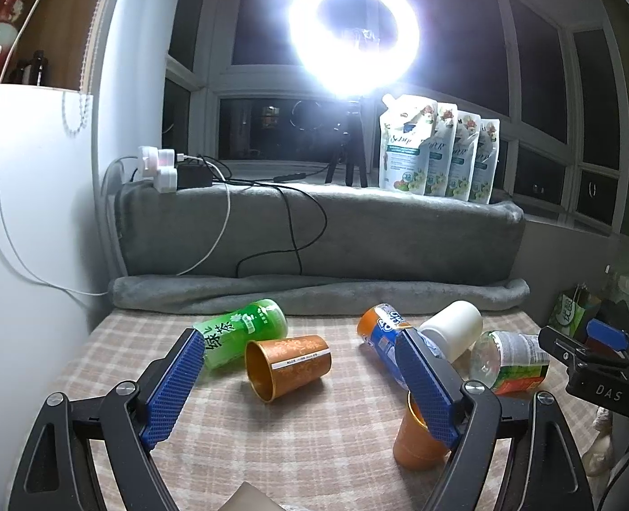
- Measure how far the spot at pixel 460,114 and the spot at pixel 400,32 are from each other. (Unit: mm) Number only.
= 236
- Has the spot at pixel 299,187 got more than 200 mm of space between it and the camera? (yes/no)
= yes
- Estimate, in the real 3D scene, the distance from the spot at pixel 299,187 to the spot at pixel 274,212. (Unit: mm) Number only.
= 60
- Say the depth of the spot at pixel 400,32. (Unit: mm) Number only.
= 413
- distance from the spot at pixel 264,351 to the spot at pixel 468,93, in mm? Number only.
= 1471
- Which is the closer of the two, the spot at pixel 460,114 or the spot at pixel 274,212?
= spot at pixel 274,212
